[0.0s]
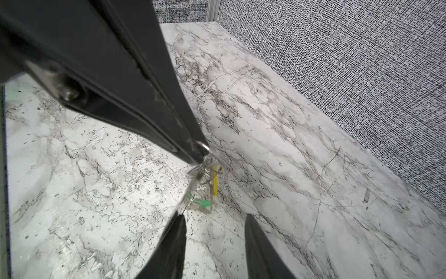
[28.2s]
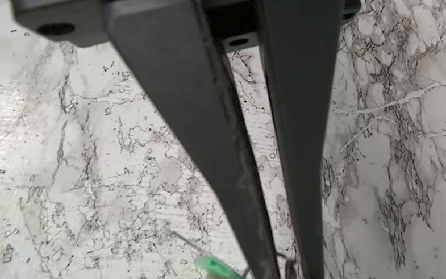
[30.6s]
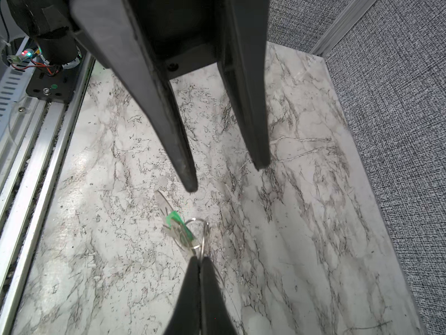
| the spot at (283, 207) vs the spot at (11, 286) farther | spot at (283, 207) |
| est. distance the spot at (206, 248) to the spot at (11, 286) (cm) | 27.0 |
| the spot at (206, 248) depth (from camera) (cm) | 33.0 |
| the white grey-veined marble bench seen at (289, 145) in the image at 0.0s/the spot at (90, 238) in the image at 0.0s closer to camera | spot at (90, 238) in the image at 0.0s |
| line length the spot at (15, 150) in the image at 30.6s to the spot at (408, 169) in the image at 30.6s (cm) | 82.6 |
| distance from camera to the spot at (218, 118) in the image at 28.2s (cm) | 8.7 |
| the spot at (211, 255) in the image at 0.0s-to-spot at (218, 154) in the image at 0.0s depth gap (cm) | 10.1 |
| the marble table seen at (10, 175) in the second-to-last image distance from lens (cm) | 32.9 |
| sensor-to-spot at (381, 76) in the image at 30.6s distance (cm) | 58.2 |
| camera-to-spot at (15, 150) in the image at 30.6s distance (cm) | 26.6 |
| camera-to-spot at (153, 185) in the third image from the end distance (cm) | 26.9 |
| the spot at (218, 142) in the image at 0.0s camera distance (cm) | 35.0 |
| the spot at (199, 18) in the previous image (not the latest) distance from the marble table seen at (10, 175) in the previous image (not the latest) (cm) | 29.2 |
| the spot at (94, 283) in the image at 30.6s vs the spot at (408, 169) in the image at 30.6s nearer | spot at (94, 283) in the image at 30.6s |
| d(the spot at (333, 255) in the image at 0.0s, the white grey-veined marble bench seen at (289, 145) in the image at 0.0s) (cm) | 21.1 |
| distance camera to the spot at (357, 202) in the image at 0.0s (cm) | 33.7 |
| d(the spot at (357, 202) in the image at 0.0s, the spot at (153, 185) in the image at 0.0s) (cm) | 42.4 |
